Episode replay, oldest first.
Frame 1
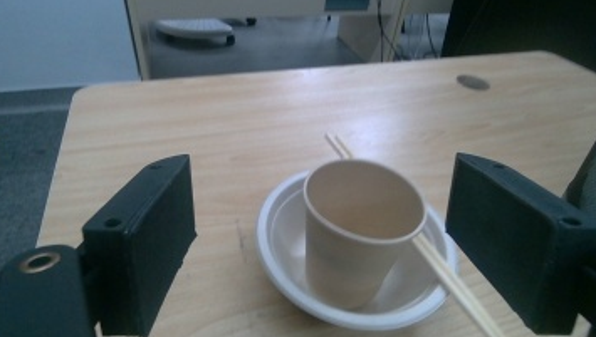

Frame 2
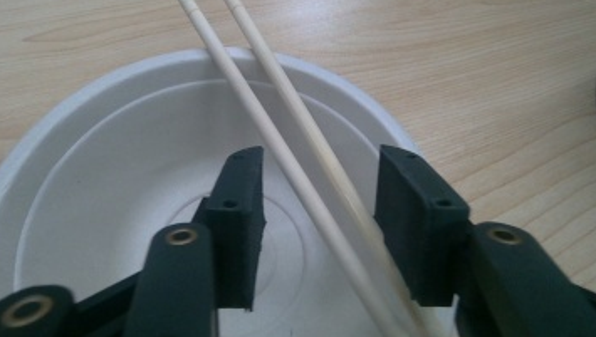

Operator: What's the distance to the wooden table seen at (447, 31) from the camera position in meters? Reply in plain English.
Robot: Its depth is about 0.23 m.
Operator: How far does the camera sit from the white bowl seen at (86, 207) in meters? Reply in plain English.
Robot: Close to 0.13 m.
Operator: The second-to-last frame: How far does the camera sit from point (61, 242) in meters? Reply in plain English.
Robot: The depth is 0.28 m.
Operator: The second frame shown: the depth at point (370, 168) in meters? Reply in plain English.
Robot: 0.12 m.
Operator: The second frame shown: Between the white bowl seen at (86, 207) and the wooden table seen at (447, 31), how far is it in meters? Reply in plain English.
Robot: Looks like 0.23 m.
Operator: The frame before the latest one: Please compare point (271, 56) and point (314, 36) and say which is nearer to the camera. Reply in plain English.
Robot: Point (271, 56) is closest.
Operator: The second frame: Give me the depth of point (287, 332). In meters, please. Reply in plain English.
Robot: About 0.14 m from the camera.
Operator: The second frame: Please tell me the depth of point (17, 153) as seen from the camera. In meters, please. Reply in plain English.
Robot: The depth is 0.11 m.
